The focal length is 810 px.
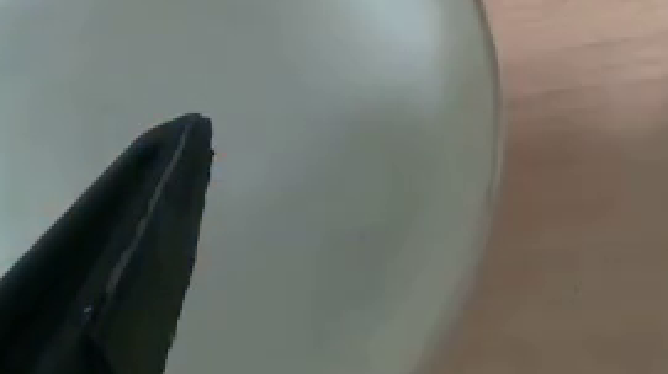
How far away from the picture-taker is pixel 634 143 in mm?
135

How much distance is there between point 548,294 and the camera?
136mm

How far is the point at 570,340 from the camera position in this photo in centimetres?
13.3

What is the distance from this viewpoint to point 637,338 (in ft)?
0.423

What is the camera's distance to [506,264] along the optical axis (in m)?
0.139

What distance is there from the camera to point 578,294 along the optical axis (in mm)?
134

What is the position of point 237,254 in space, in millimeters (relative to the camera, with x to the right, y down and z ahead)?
(-17, 13, 158)

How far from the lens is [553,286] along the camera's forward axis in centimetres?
13.6

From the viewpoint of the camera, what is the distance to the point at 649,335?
128mm

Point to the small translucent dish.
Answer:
(97, 141)
